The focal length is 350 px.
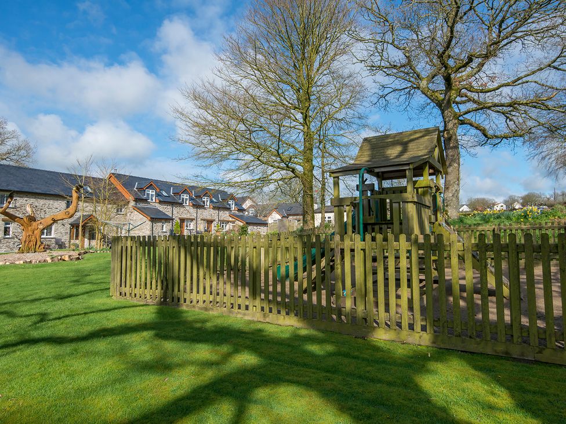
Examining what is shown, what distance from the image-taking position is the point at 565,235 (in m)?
3.89

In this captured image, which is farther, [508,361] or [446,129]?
[446,129]

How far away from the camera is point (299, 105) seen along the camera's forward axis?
15609 mm

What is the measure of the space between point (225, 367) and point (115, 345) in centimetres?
178

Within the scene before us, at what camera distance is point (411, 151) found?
8.59 m

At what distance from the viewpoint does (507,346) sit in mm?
4156

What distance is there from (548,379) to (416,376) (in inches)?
51.1

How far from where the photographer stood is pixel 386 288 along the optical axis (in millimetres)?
8625

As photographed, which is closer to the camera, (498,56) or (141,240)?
(141,240)

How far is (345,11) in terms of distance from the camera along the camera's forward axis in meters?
15.2

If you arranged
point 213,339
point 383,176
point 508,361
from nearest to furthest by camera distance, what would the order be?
1. point 508,361
2. point 213,339
3. point 383,176

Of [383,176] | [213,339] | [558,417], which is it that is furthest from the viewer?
[383,176]

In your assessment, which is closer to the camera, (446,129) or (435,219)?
(435,219)

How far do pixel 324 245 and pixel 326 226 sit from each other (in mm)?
16284

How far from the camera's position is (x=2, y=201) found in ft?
108

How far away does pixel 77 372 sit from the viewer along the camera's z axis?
12.6 feet

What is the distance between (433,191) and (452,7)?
32.2ft

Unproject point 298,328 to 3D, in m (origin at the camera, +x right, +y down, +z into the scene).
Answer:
(0.25, 1.85, 5.54)

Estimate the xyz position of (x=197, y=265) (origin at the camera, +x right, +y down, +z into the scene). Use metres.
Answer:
(-1.68, 1.04, 6.85)

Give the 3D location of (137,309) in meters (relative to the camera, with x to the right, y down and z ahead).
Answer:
(-2.85, 1.91, 6.83)

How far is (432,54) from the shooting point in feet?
56.3

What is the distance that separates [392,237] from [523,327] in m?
1.87

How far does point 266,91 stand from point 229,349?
13.0 m
